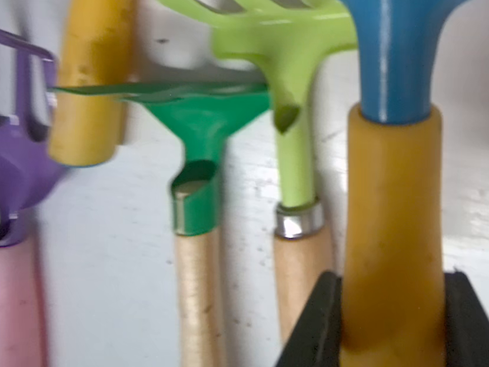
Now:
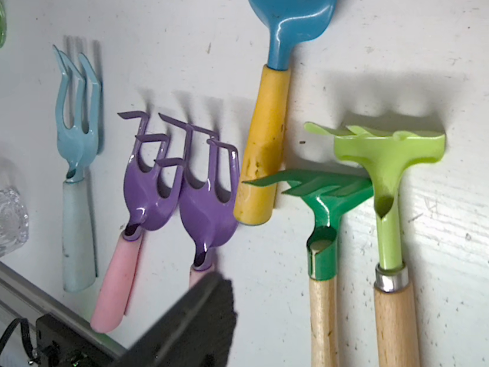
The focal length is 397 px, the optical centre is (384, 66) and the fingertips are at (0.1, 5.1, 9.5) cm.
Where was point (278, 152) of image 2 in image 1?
[120, 54]
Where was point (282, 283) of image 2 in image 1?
[139, 250]
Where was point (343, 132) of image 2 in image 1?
[226, 8]
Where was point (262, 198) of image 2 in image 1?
[95, 123]
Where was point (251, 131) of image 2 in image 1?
[72, 19]
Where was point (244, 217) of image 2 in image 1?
[67, 155]
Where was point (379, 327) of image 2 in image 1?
[281, 290]
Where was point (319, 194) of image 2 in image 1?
[187, 109]
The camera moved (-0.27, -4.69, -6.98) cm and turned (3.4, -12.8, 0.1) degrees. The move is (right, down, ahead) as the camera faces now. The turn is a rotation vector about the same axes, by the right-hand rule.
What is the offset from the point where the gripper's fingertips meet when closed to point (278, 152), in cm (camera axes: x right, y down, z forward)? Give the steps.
Same point in image 1: (120, 54)
Lens distortion: small, but non-square pixels can throw off triangulation
Depth: about 26.1 cm
Right of the camera: about -7.0 cm
Down from the camera: about 5.3 cm
Offset = (right, down, depth) - fingertips = (-7.0, 5.3, 26.1) - (0.1, 5.1, 9.5) = (-7.1, 0.2, 16.6) cm
Would closing now pinch that exact spot? no
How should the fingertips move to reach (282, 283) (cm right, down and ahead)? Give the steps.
Same point in image 1: (139, 250)
Lens distortion: small
Without the rotation = (139, 250) rotated by (-3.4, 12.8, -0.1) degrees = (244, 259)
Disparity in x = 244 - 282 = -38 px
Pixels from centre = 244 - 384 = -140 px
Depth = (focal length * move right - pixels from centre * move ahead) / disparity = (397 * (-0.27) - (-140) * (-6.98)) / (-38) = (-107.19 - 977.2) / (-38) = -1084.39 / (-38) = 28.5 cm
Right of the camera: about -7.3 cm
Down from the camera: about 14.6 cm
Offset = (right, down, depth) - fingertips = (-7.3, 14.6, 28.5) - (0.1, 5.1, 9.5) = (-7.4, 9.5, 19.0) cm
Would closing now pinch that exact spot? no
